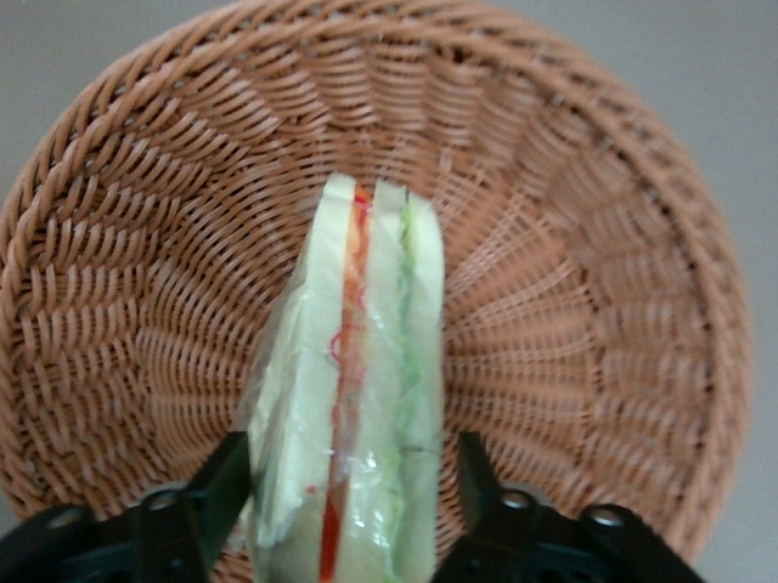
is the basket at (x=158, y=215) left of the jaws
Yes or no?

Yes

11 cm forward along the gripper axis — would that still leave it short of the basket at (x=158, y=215)? Yes or no?

No

Hand frame: the basket at (x=158, y=215)'s up/down offset from the tool axis?

Up by 8.0 cm

